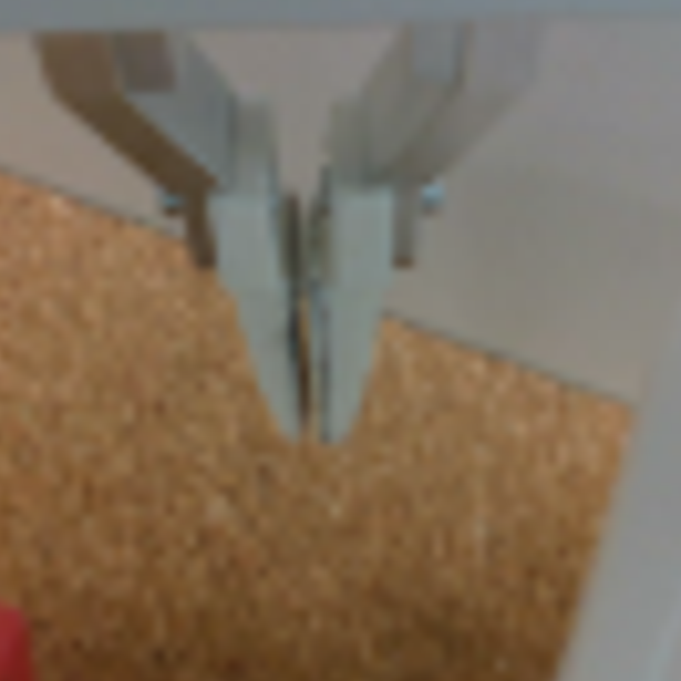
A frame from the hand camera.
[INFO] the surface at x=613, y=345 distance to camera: 28 cm.
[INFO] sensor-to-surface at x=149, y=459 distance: 25 cm.
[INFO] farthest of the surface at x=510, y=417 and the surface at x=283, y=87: The surface at x=283, y=87.
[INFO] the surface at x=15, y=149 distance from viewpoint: 30 cm.
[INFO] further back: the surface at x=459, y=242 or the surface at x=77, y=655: The surface at x=459, y=242.
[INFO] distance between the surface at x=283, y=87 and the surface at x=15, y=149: 8 cm.
